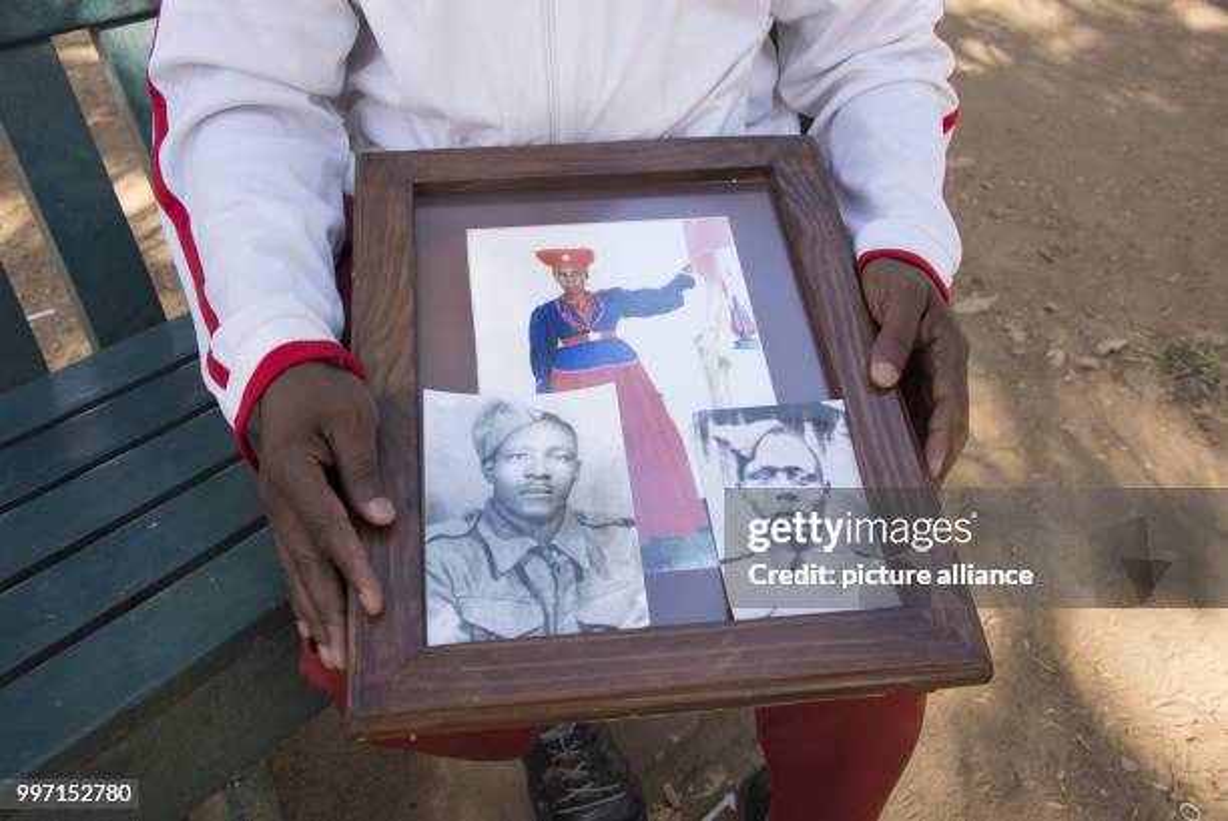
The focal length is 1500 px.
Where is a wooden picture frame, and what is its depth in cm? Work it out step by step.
Location: (629, 655)
Endpoints: (472, 149), (737, 703)
Apparent size = √((737 - 472)² + (703 - 149)²) = 614 px
True size ≈ 42.1 cm
Depth = focal length · true size / apparent size = 1500 · 42.1 / 614 = 102.9 cm
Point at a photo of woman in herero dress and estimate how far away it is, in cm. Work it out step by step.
Location: (643, 410)
Endpoints: (562, 249), (687, 551)
Apparent size = √((687 - 562)² + (551 - 249)²) = 327 px
True size ≈ 24.1 cm
Depth = focal length · true size / apparent size = 1500 · 24.1 / 327 = 110.6 cm
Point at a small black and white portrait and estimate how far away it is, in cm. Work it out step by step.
Location: (528, 518)
Endpoints: (510, 400), (546, 635)
Apparent size = √((546 - 510)² + (635 - 400)²) = 238 px
True size ≈ 16.5 cm
Depth = focal length · true size / apparent size = 1500 · 16.5 / 238 = 104.0 cm
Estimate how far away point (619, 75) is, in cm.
127.8
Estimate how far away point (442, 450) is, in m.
1.062
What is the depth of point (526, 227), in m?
1.196
